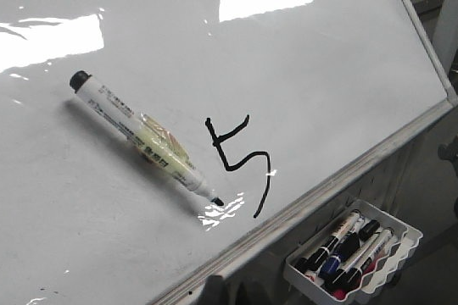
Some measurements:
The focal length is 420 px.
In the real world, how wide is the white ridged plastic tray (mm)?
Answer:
118mm
